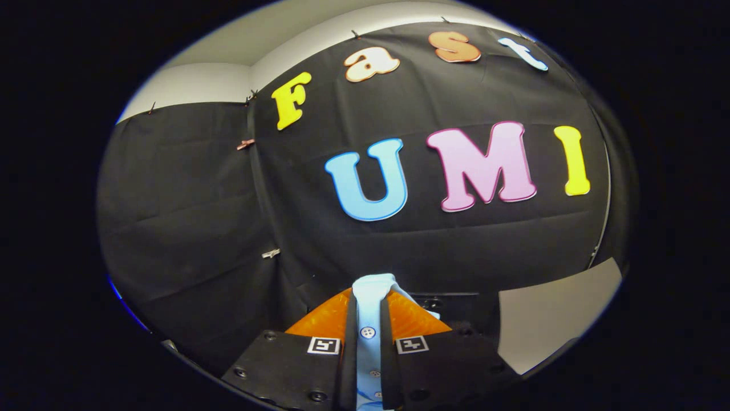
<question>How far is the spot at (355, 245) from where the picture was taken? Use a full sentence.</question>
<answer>The camera sees the spot at (355, 245) at a depth of 794 mm.</answer>
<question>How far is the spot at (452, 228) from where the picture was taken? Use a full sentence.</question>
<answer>The camera sees the spot at (452, 228) at a depth of 612 mm.</answer>
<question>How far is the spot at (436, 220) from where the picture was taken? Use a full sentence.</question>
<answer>The camera sees the spot at (436, 220) at a depth of 628 mm.</answer>
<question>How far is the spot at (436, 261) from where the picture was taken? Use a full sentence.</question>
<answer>The camera sees the spot at (436, 261) at a depth of 670 mm.</answer>
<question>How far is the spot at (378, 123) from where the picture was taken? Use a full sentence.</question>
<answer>The camera sees the spot at (378, 123) at a depth of 609 mm.</answer>
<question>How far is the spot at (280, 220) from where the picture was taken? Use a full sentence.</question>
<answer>The camera sees the spot at (280, 220) at a depth of 948 mm.</answer>
